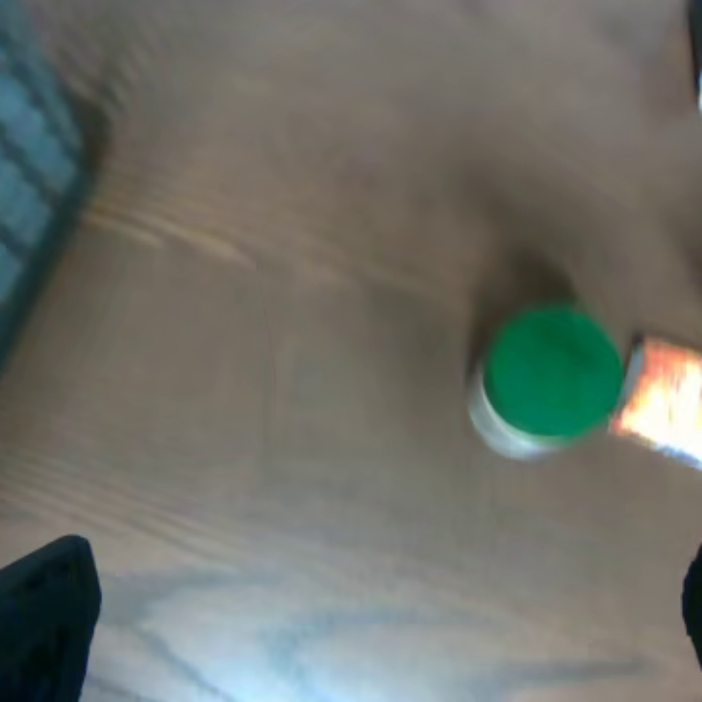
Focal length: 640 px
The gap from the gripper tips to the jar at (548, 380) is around 0.23 meters.
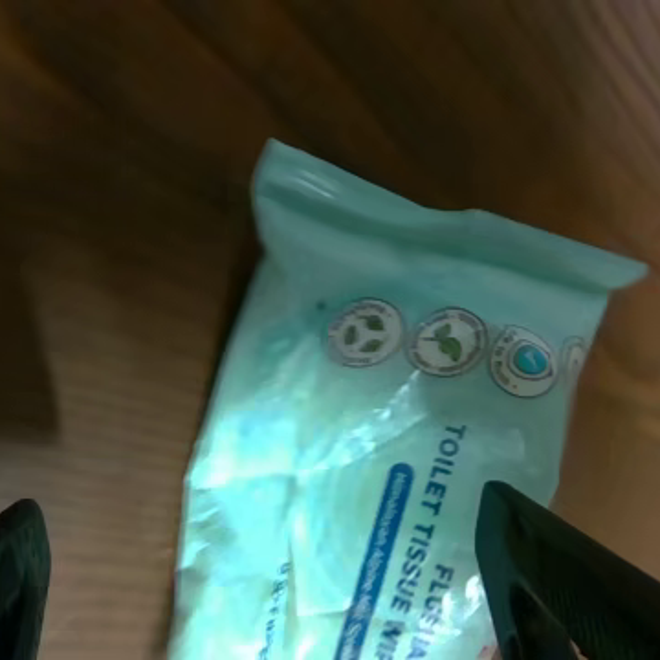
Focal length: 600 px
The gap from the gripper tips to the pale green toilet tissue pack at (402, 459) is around 0.04 meters.
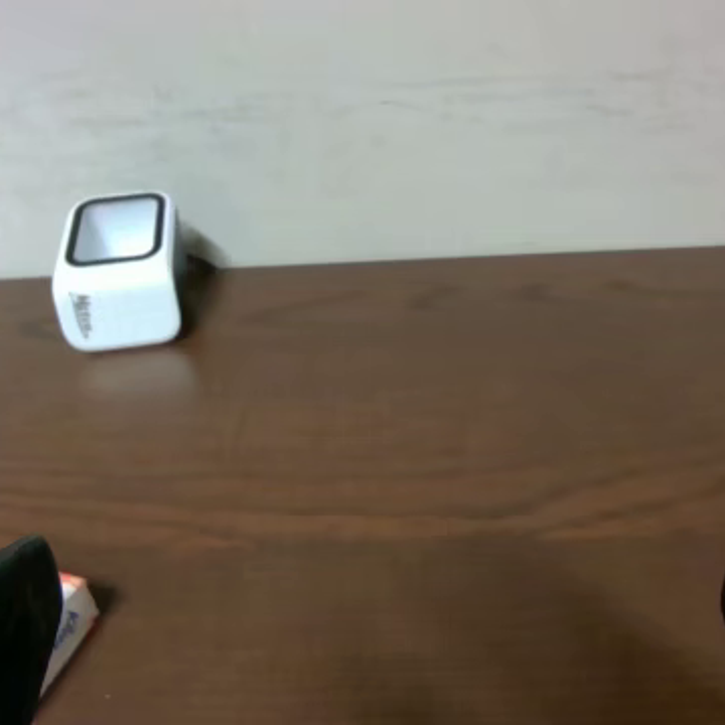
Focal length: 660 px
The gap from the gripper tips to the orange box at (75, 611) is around 0.04 meters.
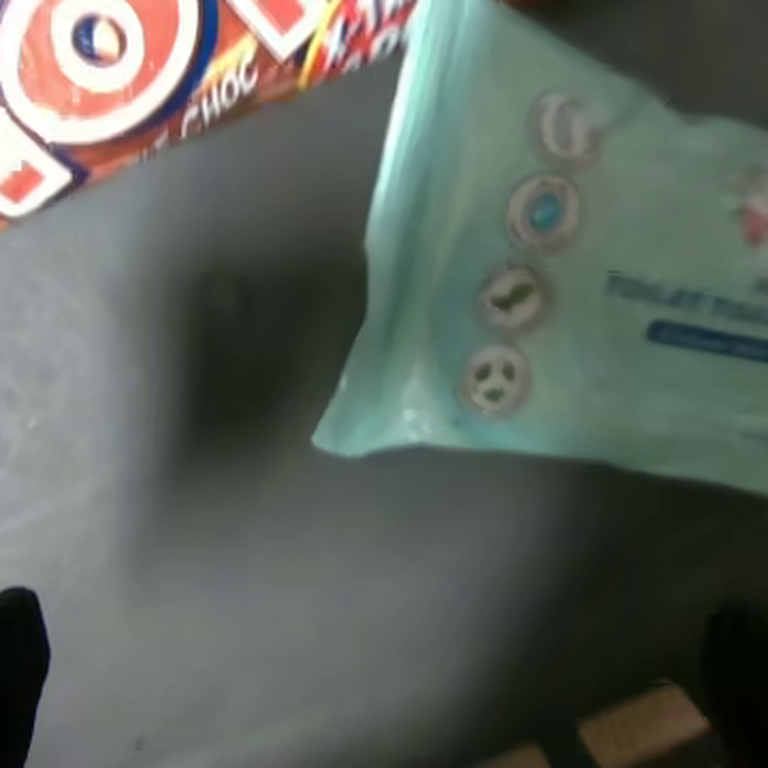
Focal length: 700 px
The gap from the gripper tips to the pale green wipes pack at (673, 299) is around 0.08 meters.
